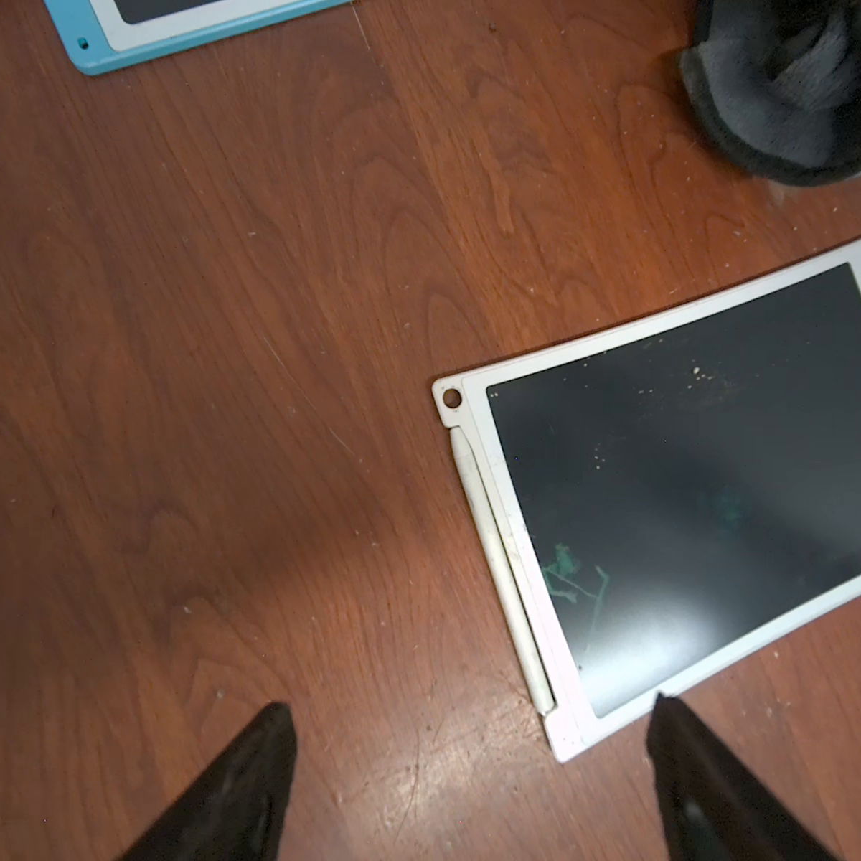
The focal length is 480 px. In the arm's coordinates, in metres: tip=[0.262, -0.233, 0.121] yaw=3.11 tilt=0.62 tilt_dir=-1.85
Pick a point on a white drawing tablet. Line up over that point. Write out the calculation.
White drawing tablet: pixel (712, 493)
Going straight down, the gripper lands at: (431, 609)
Offset right in the picture ~ 0.130 m
Offset up in the picture ~ 0.045 m
Picture right, in the arm's axes = (cos(yaw), sin(yaw)) = (cos(3.11), sin(3.11)) = (-1.000, 0.032)
Picture up, in the arm's axes = (-sin(yaw), cos(yaw)) = (-0.032, -1.000)
Move = offset right * picture right + offset up * picture up = 0.130 * (-1.000, 0.032) + 0.045 * (-0.032, -1.000) = (-0.131, -0.041) m
Goal = tip + move = (0.262, -0.233) + (-0.131, -0.041) = (0.131, -0.274) m
Length of the move = sqrt((-0.131)**2 + (-0.041)**2) = 0.137 m
Lined up already (within 0.02 m)? 0.137 >= 0.02, so no
